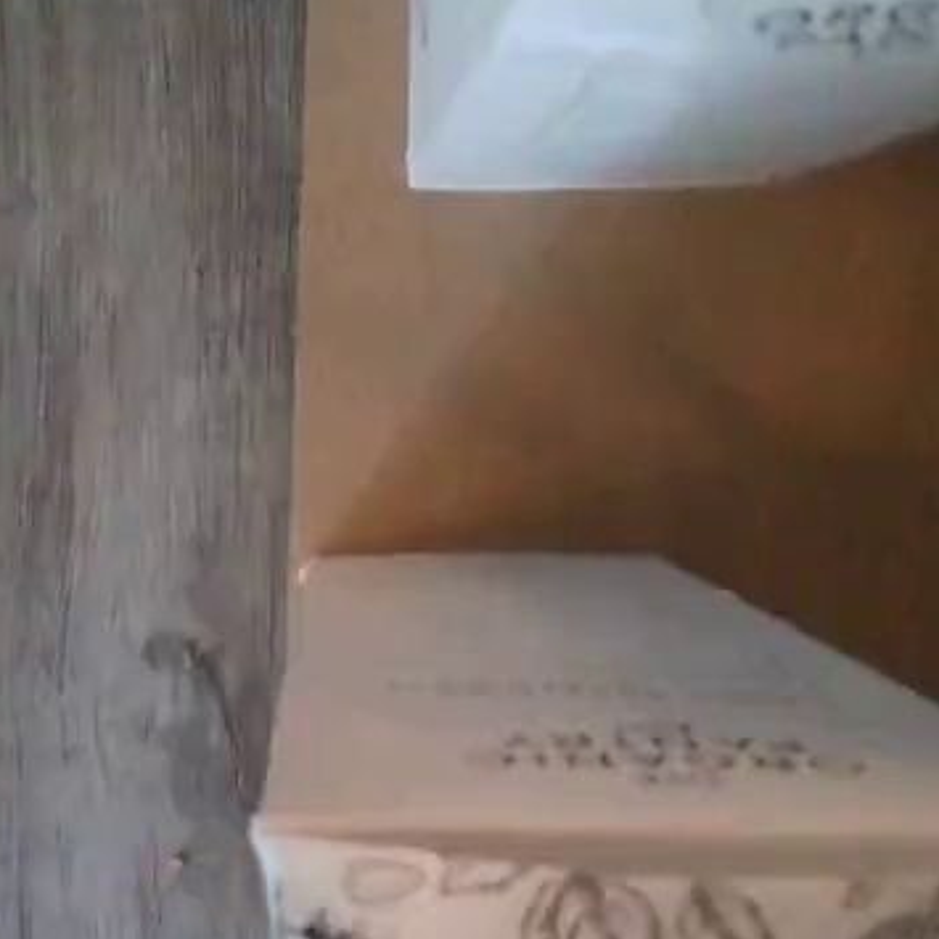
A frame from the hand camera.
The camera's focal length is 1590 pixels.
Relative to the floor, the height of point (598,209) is 73 mm.
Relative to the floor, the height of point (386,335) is 72 mm.
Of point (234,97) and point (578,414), point (234,97) is lower.
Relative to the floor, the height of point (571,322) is 73 mm.
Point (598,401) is 73 mm above the floor.
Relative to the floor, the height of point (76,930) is 0 mm.
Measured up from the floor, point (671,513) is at 74 mm.
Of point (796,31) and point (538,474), point (538,474) is lower.
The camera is 364 mm above the floor.
